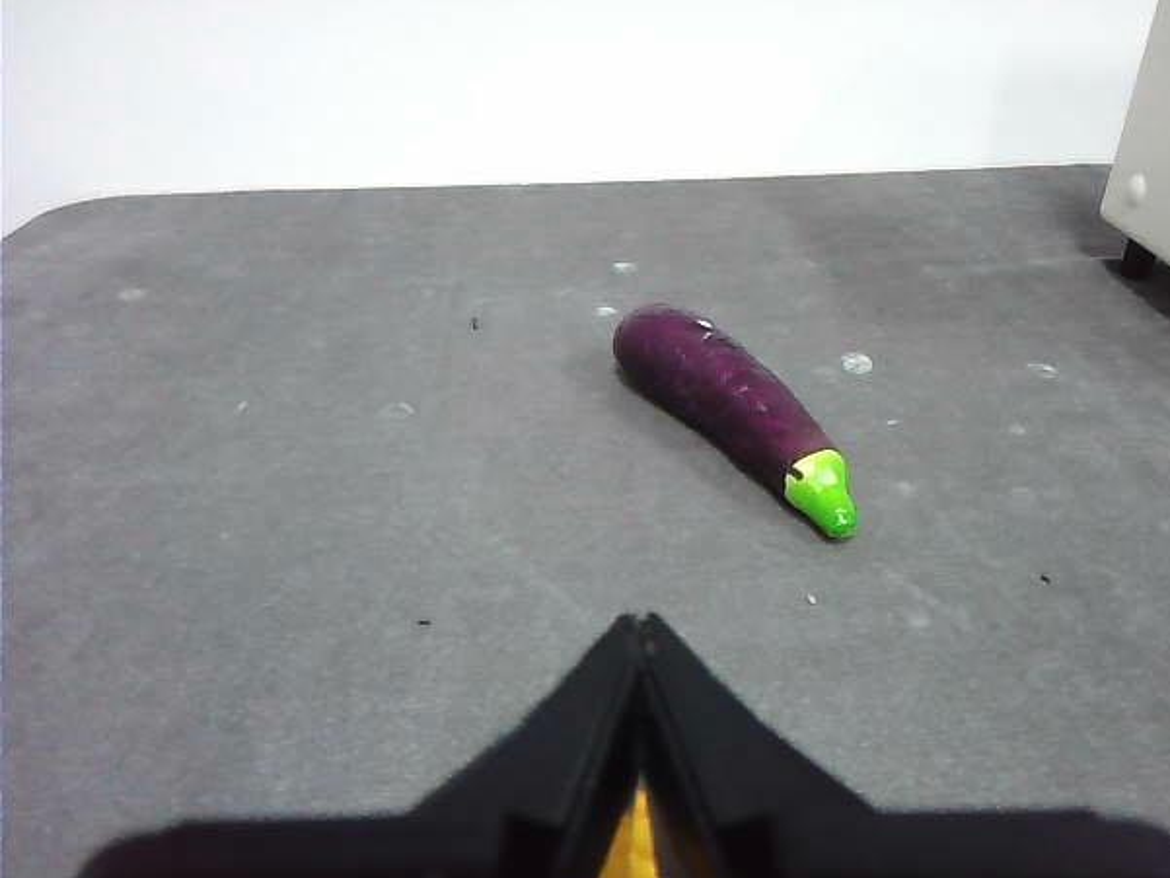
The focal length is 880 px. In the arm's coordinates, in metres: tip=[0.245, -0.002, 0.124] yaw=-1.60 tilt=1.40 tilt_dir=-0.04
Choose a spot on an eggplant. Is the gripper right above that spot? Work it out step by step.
Eggplant: pixel (676, 357)
Spot straight below the gripper: below the image
Gap right in the image: about 0.018 m
Gap up in the image: about 0.273 m
Image right, in the arm's axes = (cos(yaw), sin(yaw)) = (cos(-1.60), sin(-1.60)) = (-0.029, -1.000)
Image up, in the arm's axes = (-sin(yaw), cos(yaw)) = (1.000, -0.029)
Move = gap right * image right + gap up * image up = 0.018 * (-0.029, -1.000) + 0.273 * (1.000, -0.029) = (0.272, -0.026) m
Target = tip + move = (0.245, -0.002) + (0.272, -0.026) = (0.517, -0.028) m
Distance to move = sqrt(0.272^2 + (-0.026)^2) = 0.273 m
Lined up (within 0.02 m)? 0.273 >= 0.02, so no
